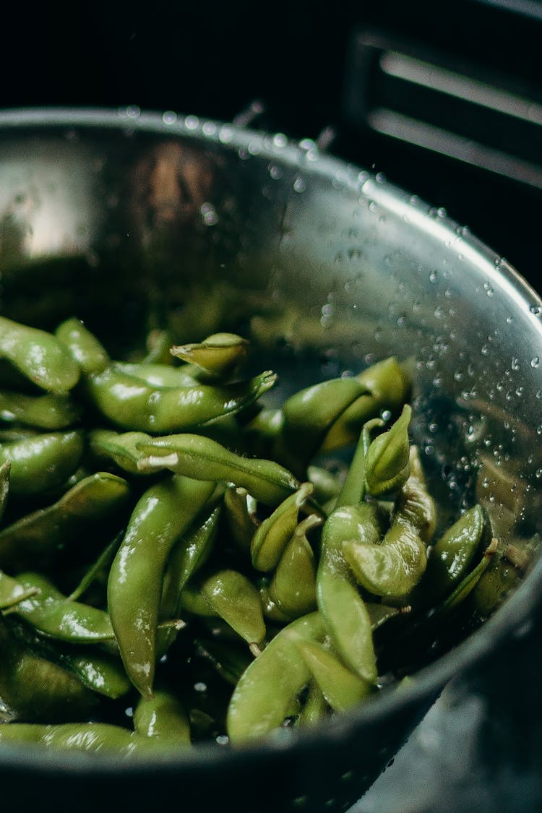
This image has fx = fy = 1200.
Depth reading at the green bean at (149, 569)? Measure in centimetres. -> 28.5 cm.
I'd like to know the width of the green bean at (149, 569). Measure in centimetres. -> 1.2 cm.
